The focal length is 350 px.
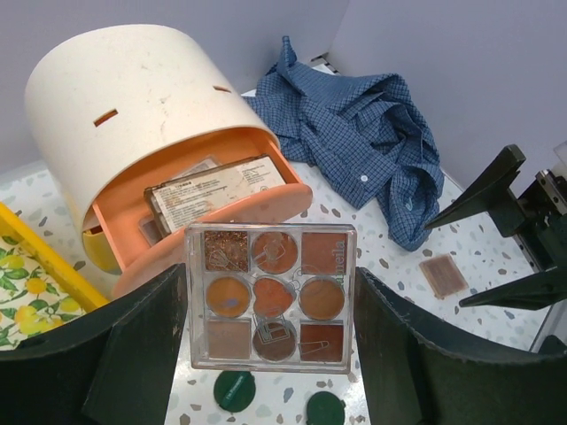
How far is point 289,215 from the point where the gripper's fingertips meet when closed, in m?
0.23

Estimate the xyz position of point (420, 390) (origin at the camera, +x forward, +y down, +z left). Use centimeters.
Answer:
(6.6, 3.4, -2.5)

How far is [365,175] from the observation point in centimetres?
64.9

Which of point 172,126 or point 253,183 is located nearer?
point 172,126

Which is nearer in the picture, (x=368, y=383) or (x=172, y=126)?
(x=368, y=383)

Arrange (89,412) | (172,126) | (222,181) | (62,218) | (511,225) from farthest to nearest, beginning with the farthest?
(62,218) → (511,225) → (222,181) → (172,126) → (89,412)

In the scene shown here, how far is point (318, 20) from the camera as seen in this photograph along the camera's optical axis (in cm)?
75.2

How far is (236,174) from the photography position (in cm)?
33.5

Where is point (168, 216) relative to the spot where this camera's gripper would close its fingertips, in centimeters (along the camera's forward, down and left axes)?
(14.6, -2.3, 9.4)

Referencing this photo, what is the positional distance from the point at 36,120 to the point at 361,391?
1.646 ft

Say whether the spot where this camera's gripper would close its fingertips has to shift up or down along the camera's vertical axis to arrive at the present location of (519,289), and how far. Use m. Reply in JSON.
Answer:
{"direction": "down", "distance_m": 0.044}

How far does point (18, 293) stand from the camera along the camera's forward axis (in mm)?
395

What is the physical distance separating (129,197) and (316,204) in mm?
350

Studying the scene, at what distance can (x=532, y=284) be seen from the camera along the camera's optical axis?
12.15 inches

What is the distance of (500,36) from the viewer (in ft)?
2.00

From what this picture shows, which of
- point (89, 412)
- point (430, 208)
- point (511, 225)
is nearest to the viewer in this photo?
point (89, 412)

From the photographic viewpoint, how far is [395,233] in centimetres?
61.1

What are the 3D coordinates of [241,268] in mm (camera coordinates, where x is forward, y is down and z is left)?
(145, 22, 20)

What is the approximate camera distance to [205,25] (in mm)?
544

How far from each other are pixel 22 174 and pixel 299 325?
541mm

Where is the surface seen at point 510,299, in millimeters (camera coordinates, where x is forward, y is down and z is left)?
(334, 83, -217)

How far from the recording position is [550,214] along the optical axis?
1.077 ft

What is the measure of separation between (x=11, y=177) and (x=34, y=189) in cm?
3.8

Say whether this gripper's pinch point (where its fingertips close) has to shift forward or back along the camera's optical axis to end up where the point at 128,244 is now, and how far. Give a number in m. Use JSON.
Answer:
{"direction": "forward", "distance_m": 0.157}

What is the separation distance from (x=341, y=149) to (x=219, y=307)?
1.767 ft

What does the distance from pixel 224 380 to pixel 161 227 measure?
24.2 cm

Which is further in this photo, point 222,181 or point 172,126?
point 222,181
